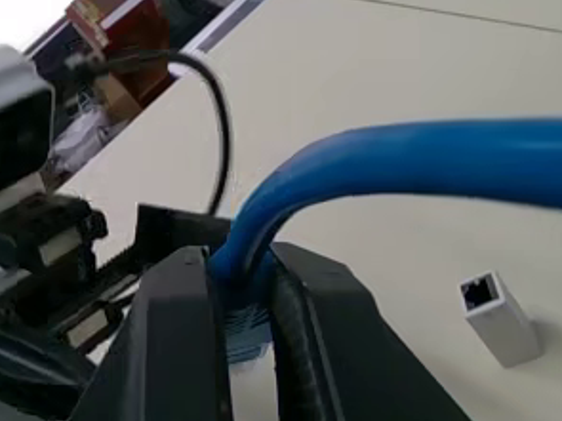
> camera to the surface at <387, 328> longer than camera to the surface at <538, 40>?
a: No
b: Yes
a: No
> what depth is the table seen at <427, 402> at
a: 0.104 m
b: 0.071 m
b: 0.071 m
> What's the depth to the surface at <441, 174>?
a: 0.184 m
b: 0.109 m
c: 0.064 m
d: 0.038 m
c: 0.064 m
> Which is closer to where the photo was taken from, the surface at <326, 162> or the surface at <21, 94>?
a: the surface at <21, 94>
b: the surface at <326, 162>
b: the surface at <326, 162>
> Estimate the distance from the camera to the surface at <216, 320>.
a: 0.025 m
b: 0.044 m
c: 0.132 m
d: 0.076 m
d: 0.076 m
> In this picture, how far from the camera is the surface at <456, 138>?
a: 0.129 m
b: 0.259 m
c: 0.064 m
c: 0.064 m
